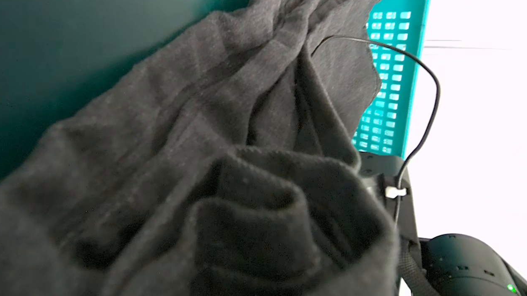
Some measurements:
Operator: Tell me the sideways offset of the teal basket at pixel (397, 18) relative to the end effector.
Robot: right: 0.183 m
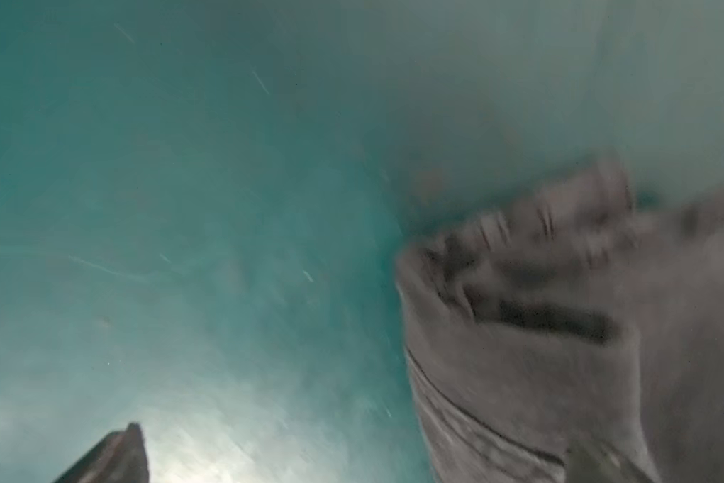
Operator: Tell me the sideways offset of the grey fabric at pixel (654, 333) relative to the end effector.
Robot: right: 0.144 m
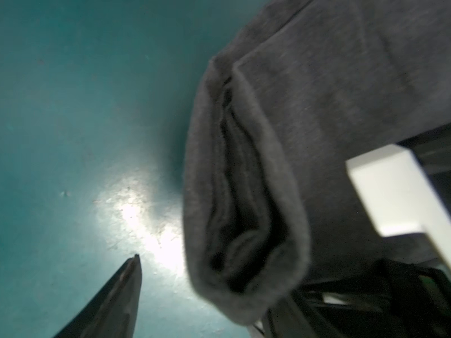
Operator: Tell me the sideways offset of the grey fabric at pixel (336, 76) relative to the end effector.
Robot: right: 0.082 m
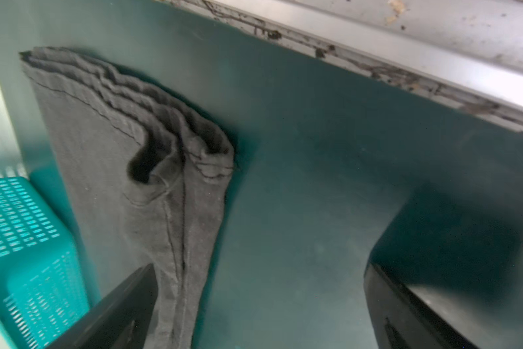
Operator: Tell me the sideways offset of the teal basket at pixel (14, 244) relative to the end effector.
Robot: left: 0.334 m
